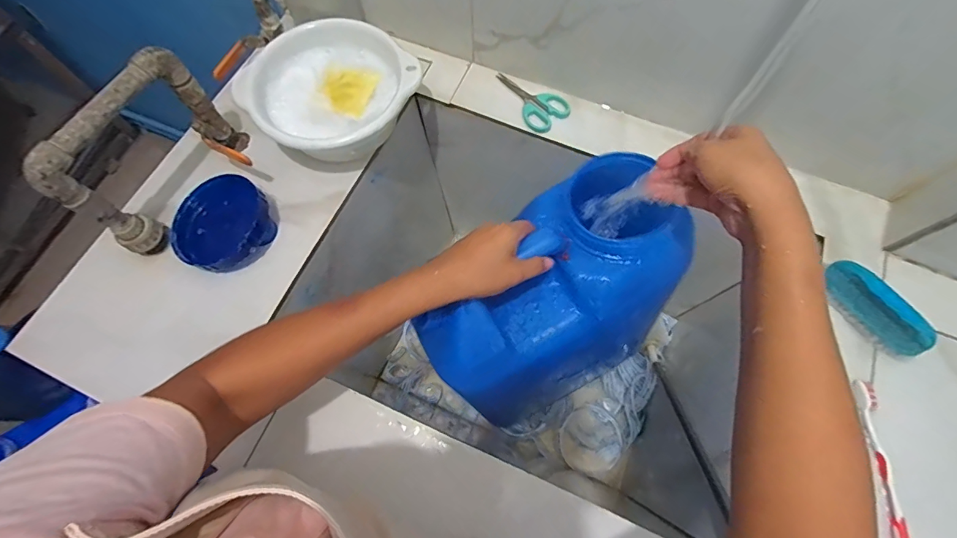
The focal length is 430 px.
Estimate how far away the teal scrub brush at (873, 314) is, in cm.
49.2
